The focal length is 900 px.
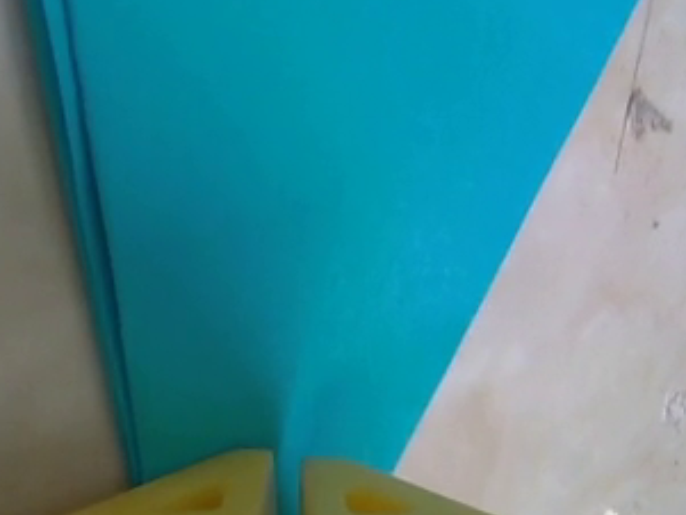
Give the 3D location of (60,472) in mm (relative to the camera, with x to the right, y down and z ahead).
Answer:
(-26, 19, 81)

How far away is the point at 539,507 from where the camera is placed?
0.447 ft

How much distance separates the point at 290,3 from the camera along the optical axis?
0.248 feet

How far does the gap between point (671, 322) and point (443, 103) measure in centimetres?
7.1

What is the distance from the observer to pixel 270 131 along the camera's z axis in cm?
7.9

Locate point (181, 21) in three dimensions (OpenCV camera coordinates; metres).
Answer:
(-0.013, -0.019, 0.070)

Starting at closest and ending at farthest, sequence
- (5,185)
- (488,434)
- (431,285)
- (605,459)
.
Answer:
(5,185)
(431,285)
(488,434)
(605,459)

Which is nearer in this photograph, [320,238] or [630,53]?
[320,238]

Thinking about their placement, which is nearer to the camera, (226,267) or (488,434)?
(226,267)

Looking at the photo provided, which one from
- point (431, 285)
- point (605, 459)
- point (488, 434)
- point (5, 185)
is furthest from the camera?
point (605, 459)

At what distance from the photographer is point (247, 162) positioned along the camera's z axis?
0.259ft

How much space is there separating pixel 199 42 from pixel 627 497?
0.115 metres

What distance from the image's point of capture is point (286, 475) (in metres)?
0.097

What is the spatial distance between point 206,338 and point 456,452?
0.048m

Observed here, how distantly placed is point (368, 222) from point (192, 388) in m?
0.024

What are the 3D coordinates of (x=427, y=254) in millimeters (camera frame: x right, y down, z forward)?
(9, -1, 99)

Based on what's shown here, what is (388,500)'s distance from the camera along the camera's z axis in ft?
0.272

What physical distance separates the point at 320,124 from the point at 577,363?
0.216 ft

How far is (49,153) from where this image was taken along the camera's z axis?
71mm

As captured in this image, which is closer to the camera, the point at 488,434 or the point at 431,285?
the point at 431,285

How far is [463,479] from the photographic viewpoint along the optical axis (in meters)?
0.122

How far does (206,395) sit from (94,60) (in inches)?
1.34

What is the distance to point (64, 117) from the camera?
7.0 cm
